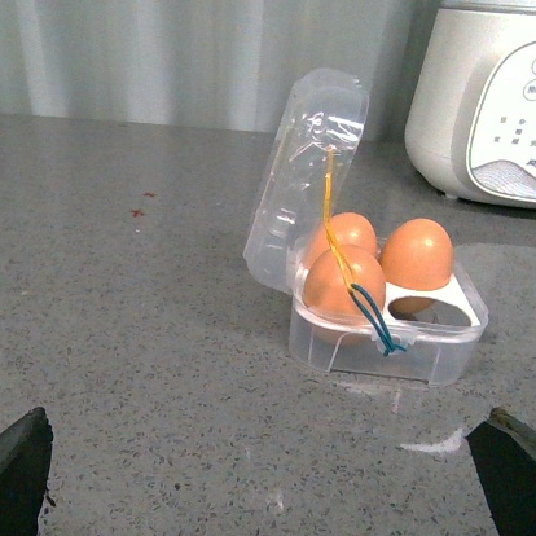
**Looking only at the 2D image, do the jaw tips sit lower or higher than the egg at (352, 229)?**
lower

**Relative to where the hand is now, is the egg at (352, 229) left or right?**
right

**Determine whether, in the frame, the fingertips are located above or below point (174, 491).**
above

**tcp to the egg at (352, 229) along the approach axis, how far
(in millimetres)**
201 millimetres

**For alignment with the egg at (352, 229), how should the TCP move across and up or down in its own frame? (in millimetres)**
69 millimetres to the right / 34 millimetres down

